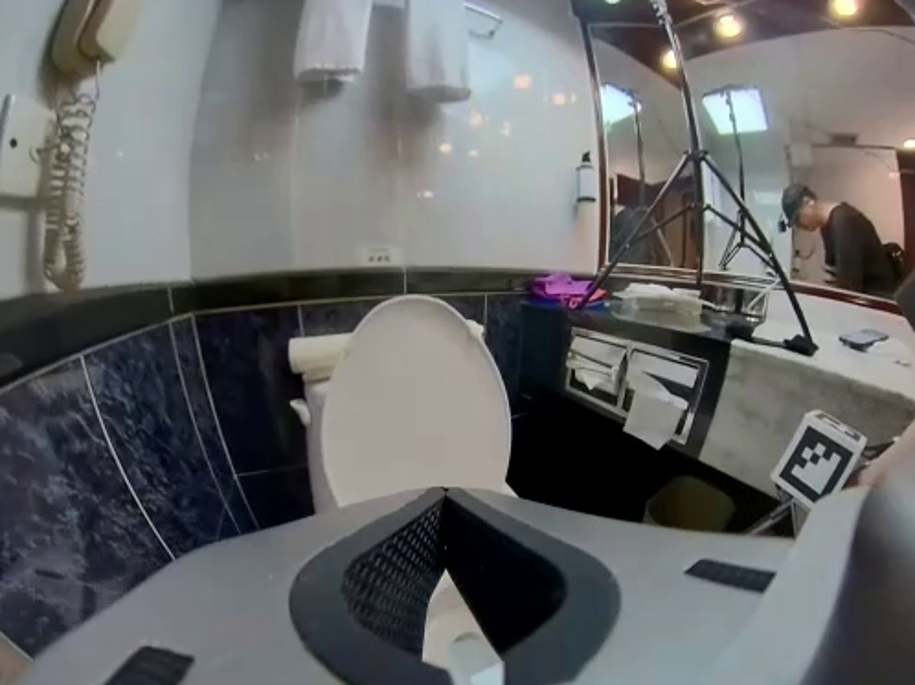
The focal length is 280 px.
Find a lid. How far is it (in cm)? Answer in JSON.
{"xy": [408, 397], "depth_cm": 46.9}
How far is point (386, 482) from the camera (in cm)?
44.8
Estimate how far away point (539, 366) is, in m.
0.762
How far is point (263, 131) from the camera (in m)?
0.427
